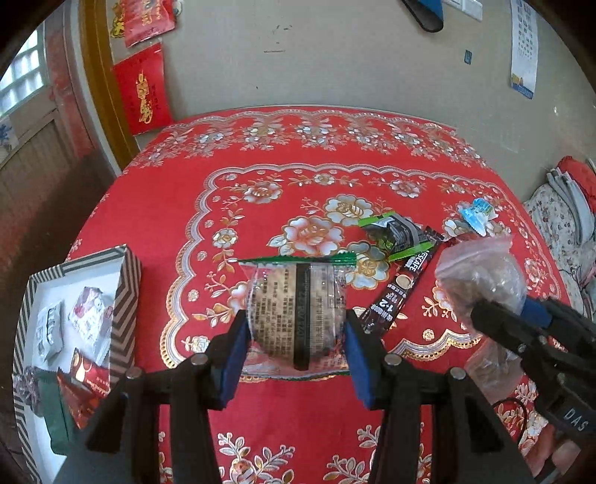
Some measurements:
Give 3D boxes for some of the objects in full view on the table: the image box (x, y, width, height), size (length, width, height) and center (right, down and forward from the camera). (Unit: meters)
green and black snack packet: [358, 211, 76, 51]; [0.082, 0.043, 0.032]; [0.102, -0.002, 0.214] m

